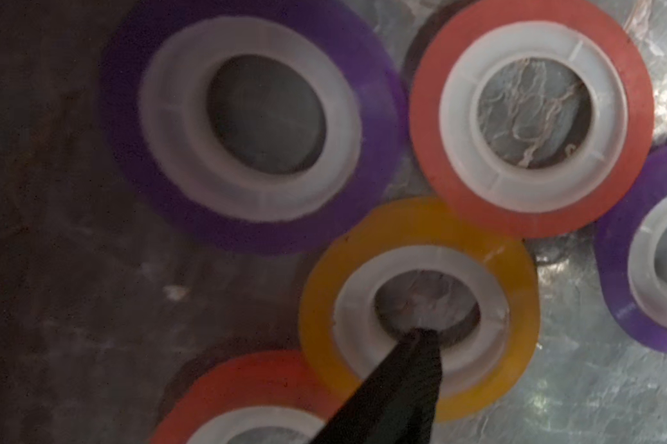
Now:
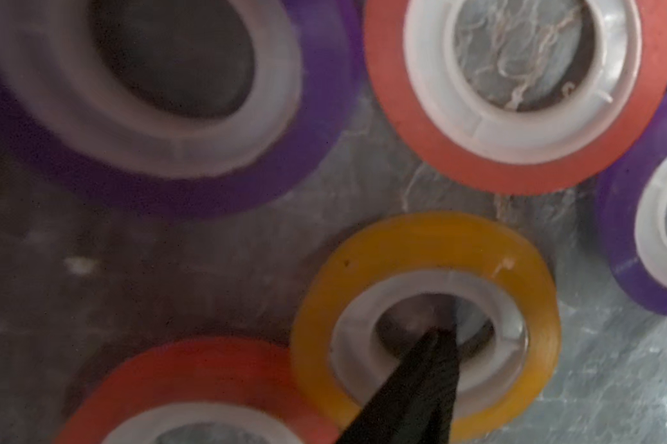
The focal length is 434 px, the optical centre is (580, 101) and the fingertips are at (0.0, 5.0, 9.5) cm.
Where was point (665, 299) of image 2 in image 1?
[659, 337]
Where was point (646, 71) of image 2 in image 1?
[633, 136]
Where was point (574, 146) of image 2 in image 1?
[574, 197]
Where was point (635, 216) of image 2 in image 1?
[627, 257]
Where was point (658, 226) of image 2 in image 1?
[648, 267]
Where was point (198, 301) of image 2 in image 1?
[262, 324]
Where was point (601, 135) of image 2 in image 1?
[596, 187]
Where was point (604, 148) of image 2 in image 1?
[600, 199]
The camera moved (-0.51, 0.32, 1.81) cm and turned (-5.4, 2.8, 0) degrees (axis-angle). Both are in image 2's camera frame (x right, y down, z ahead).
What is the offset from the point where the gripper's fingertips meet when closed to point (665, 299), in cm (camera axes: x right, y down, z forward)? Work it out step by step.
In image 1: (659, 337)
Lens distortion: small
Without the rotation = (659, 337) rotated by (5.4, -2.8, 0) degrees = (634, 285)
Disparity in x = 634 − 665 = -31 px
Pixels from centre = 634 − 580 = 54 px
Depth = (focal length × move right − pixels from centre × move ahead) ÷ disparity = (434 × (-0.51) − 54 × 1.81) ÷ (-31) = (-221.34 − 97.74) ÷ (-31) = -319.08 ÷ (-31) = 10.3 cm
Right of the camera ≈ 2.0 cm
Down from the camera ≈ 4.4 cm
From the fingertips = (right, down, depth) − fingertips = (2.0, 4.4, 10.3) − (0.0, 5.0, 9.5) = (2.0, -0.6, 0.8) cm
Between the fingers? maybe
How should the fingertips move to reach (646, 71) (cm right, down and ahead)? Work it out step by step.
In image 1: (633, 136)
Lens distortion: small
Without the rotation = (633, 136) rotated by (5.4, -2.8, 0) degrees = (611, 95)
Disparity in x = 611 − 646 = -35 px
Pixels from centre = 611 − 580 = 31 px
Depth = (focal length × move right − pixels from centre × move ahead) ÷ disparity = (434 × (-0.51) − 31 × 1.81) ÷ (-35) = (-221.34 − 56.11) ÷ (-35) = -277.45 ÷ (-35) = 7.9 cm
Right of the camera = (x − centre x) × depth ÷ focal length = (646 − 580) × 7.9 ÷ 434 = 1.2 cm
Down from the camera = (y − centre y) × depth ÷ focal length = (71 − 101) × 7.9 ÷ 434 = -0.5 cm
From the fingertips = (right, down, depth) − fingertips = (1.2, -0.5, 7.9) − (0.0, 5.0, 9.5) = (1.2, -5.5, -1.6) cm
Between the fingers? no
